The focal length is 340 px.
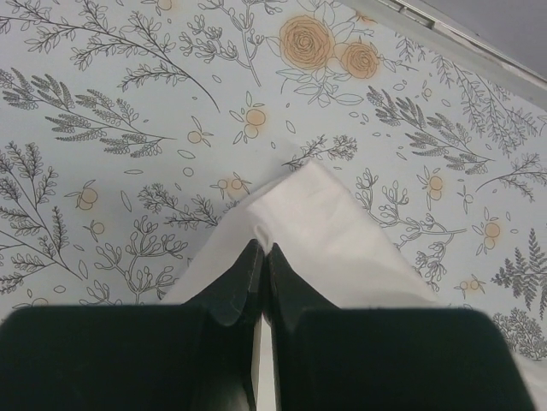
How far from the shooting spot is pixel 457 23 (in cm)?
26.3

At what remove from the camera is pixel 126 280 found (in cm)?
20.2

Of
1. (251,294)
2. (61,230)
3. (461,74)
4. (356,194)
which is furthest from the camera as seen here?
(461,74)

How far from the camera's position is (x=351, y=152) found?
0.762 ft

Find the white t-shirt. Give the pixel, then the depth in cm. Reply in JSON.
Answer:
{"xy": [320, 227], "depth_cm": 22.9}

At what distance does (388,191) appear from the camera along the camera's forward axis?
9.27 inches

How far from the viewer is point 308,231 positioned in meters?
0.228

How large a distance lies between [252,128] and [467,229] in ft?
0.569

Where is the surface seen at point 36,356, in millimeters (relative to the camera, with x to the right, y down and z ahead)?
(-21, 14, 30)

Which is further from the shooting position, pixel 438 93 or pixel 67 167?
pixel 438 93

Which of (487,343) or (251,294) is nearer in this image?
(487,343)

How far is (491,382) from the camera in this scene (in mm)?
29

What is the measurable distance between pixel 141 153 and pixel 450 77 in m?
0.230

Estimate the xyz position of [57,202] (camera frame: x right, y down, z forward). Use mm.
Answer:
(-125, -4, 198)

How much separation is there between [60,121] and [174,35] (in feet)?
0.293

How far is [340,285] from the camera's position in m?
0.232

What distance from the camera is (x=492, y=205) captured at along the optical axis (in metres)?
0.250

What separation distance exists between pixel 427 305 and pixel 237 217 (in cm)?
14.8
